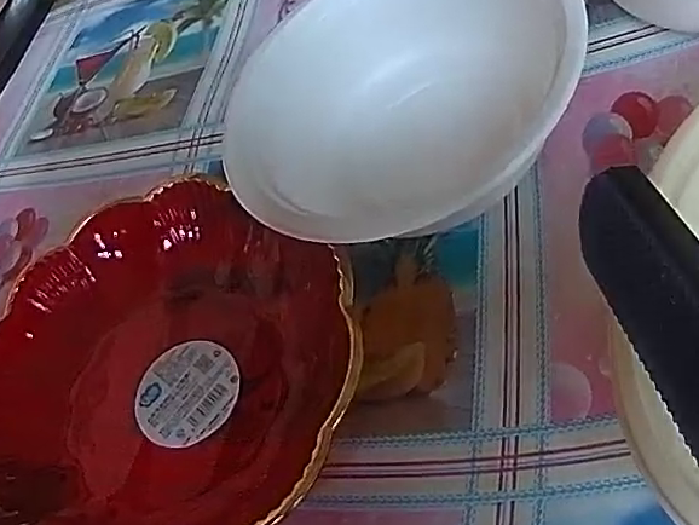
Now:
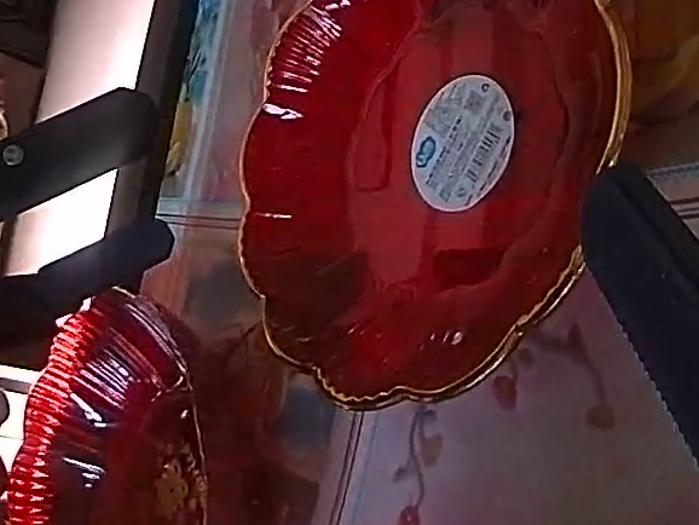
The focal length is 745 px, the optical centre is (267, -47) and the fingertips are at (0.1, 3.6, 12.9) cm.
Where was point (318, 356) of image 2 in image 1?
out of view
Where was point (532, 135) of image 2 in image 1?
[253, 400]
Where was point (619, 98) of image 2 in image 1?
[349, 375]
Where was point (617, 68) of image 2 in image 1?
[350, 352]
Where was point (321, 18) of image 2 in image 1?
[75, 260]
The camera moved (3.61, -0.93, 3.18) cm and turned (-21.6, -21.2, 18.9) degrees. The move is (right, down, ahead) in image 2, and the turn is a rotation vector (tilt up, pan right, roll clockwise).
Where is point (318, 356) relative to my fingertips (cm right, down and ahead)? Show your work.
Match in image 1: out of view, so can't triangulate
Depth by eye ≈ 20.8 cm
Right of the camera ≈ 1.6 cm
Down from the camera ≈ 12.6 cm
From the fingertips = (right, down, depth) - fingertips = (1.6, 12.6, 20.8) - (0.1, 3.6, 12.9) = (1.5, 9.0, 7.9) cm
Between the fingers? no
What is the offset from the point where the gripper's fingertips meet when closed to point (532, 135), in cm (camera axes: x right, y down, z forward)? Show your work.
Match in image 1: (253, 400)
Lens distortion: too large to triangulate
Depth by eye ≈ 18.8 cm
Right of the camera ≈ 7.1 cm
Down from the camera ≈ 4.9 cm
From the fingertips = (right, down, depth) - fingertips = (7.1, 4.9, 18.8) - (0.1, 3.6, 12.9) = (7.0, 1.3, 5.9) cm
Between the fingers? no
